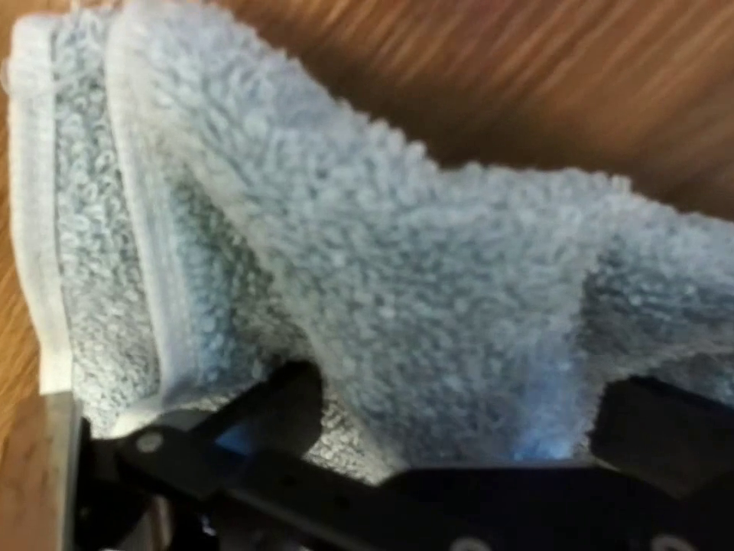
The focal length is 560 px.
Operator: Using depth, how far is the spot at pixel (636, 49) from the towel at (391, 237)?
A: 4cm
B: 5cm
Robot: B
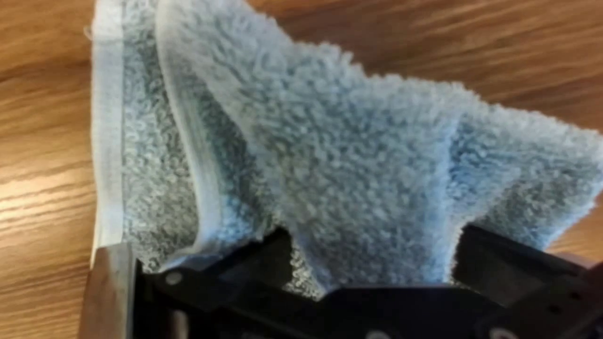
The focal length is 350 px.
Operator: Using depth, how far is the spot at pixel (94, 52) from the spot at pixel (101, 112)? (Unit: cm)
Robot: 2cm
